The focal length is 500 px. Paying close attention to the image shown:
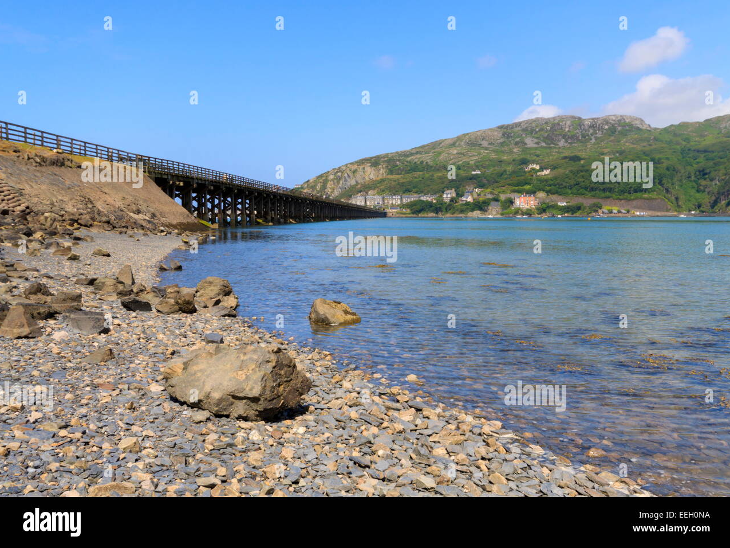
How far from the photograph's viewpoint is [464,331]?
54.4ft

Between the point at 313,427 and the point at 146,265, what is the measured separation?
25.4m

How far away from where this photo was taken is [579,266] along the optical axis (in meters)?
38.7

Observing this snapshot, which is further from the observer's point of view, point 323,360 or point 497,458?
point 323,360

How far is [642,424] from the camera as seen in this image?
882 centimetres

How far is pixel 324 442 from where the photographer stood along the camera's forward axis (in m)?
7.24

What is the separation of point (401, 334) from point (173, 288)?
404 inches

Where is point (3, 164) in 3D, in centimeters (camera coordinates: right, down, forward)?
(-3041, -921, 4222)

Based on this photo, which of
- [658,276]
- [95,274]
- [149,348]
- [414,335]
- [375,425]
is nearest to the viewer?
[375,425]

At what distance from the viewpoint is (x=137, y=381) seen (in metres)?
9.22

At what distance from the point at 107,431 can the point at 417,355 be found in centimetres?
824

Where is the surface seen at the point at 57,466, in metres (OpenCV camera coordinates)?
(-3.55, 2.22, 5.80)

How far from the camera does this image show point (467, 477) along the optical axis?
6418 millimetres

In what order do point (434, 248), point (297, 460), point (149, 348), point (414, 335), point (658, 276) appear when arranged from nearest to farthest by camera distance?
point (297, 460) → point (149, 348) → point (414, 335) → point (658, 276) → point (434, 248)

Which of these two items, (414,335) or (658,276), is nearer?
(414,335)

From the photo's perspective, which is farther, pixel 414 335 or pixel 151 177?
pixel 151 177

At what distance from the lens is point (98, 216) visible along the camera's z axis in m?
46.9

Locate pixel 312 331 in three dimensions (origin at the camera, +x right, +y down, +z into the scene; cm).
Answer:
(-173, 187, 1644)

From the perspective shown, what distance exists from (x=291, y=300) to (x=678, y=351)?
1481 cm

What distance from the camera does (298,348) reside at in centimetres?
1379

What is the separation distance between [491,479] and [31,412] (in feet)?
21.3

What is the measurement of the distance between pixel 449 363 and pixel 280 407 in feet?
19.2

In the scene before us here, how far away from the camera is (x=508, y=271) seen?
114ft
